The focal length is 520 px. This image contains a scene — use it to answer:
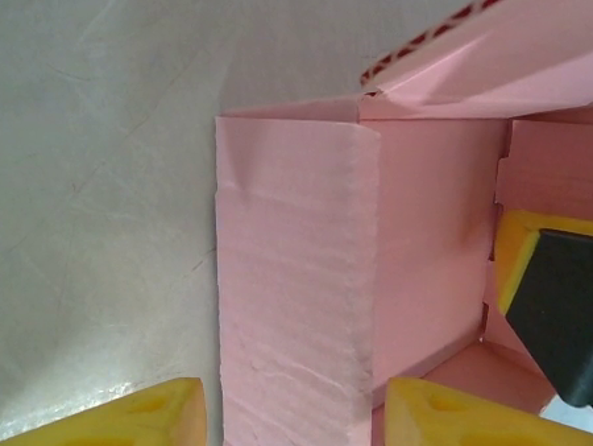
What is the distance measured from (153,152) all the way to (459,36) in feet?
0.203

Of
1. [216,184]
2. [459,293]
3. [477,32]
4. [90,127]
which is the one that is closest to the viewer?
[477,32]

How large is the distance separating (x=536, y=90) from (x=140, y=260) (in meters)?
0.103

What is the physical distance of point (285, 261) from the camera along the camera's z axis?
0.328ft

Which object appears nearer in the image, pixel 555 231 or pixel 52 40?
pixel 52 40

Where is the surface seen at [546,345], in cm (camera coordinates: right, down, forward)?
(8.2, 4.0, 17.1)

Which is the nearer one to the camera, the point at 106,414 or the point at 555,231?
the point at 106,414

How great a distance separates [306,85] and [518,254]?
99 millimetres

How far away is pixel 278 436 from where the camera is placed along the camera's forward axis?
11.1 centimetres

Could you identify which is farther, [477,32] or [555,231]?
[555,231]

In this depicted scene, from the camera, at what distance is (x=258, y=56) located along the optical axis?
11.9cm

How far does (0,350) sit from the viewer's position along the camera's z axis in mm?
90

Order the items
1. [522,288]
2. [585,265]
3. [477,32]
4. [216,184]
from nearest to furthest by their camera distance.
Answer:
[477,32]
[216,184]
[585,265]
[522,288]

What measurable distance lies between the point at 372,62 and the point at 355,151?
75mm

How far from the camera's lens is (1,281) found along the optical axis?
88mm

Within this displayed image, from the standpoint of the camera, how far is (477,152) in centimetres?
19.9

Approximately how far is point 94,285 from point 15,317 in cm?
1.5

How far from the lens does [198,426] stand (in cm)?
8.8

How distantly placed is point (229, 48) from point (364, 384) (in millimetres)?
75

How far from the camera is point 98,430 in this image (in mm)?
71

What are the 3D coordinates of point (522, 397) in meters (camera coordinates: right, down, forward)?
(0.086, 0.066, 0.197)

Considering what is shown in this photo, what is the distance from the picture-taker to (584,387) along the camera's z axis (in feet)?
0.528

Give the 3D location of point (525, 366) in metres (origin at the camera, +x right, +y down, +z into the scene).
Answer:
(0.094, 0.059, 0.215)
